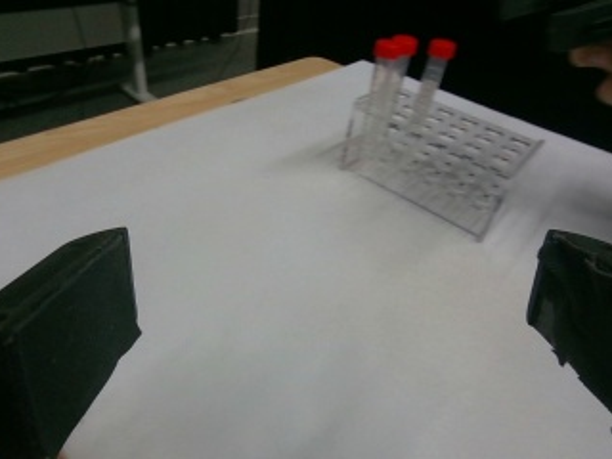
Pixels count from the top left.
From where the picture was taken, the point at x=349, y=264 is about 13 inches away.
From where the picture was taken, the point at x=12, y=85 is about 70 inches away.
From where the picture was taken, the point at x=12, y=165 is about 16 inches away.
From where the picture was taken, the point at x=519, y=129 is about 22 inches away.
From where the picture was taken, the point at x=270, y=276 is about 12 inches away.
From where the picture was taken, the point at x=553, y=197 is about 17 inches away.
